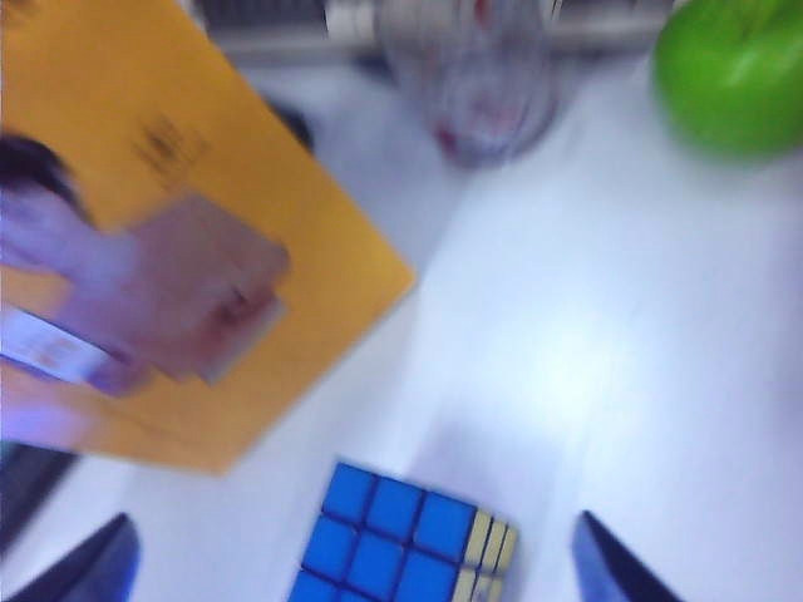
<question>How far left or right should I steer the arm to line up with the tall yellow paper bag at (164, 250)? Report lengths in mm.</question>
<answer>Left by 78 mm.</answer>
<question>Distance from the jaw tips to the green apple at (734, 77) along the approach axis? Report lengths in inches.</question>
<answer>7.1 in.</answer>
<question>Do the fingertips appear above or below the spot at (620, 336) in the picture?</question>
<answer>Below.</answer>
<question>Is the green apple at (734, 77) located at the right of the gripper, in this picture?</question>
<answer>Yes.</answer>
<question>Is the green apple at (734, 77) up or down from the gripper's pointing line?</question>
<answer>Up.</answer>
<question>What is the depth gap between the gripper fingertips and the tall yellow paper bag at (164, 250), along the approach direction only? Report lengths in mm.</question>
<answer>115 mm.</answer>
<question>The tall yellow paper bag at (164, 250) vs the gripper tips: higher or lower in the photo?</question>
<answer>Higher.</answer>
